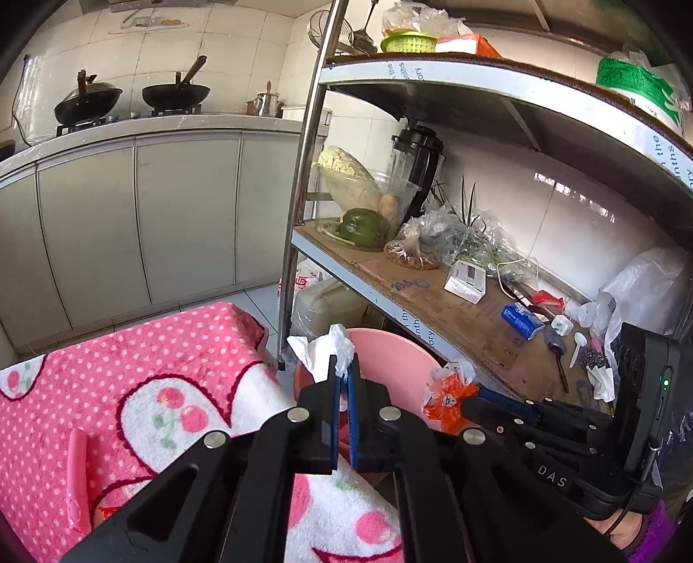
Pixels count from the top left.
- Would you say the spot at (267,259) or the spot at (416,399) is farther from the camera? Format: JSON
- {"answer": "spot at (267,259)"}
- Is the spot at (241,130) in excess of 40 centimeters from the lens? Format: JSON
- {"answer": true}
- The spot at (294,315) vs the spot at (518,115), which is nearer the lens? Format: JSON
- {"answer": "spot at (518,115)"}
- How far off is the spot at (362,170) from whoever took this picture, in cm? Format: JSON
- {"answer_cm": 55.8}
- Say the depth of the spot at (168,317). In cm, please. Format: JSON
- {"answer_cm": 29.7}
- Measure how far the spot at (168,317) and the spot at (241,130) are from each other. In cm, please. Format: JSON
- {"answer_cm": 79.5}
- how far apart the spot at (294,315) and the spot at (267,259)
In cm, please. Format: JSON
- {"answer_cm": 58.2}
